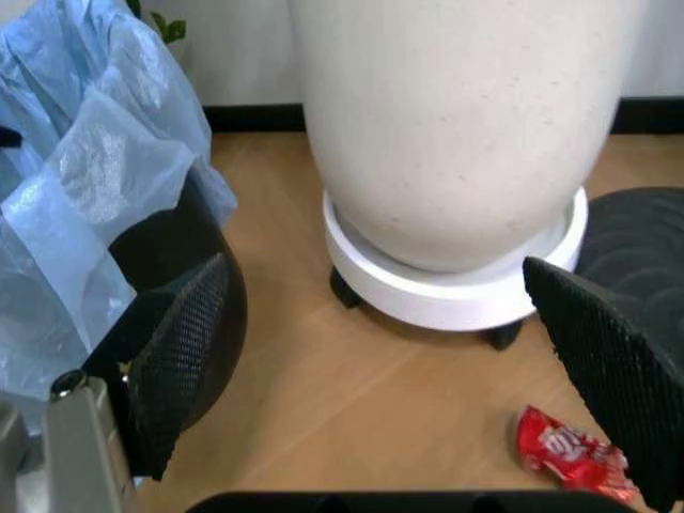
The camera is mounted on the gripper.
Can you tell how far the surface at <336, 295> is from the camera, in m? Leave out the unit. 0.576
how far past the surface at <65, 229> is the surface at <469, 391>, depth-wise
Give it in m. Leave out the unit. 0.260
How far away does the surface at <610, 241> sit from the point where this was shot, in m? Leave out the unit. 0.492
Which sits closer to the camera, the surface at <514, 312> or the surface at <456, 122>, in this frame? surface at <456, 122>
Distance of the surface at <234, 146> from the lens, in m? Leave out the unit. 0.946
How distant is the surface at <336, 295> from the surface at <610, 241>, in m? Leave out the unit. 0.408
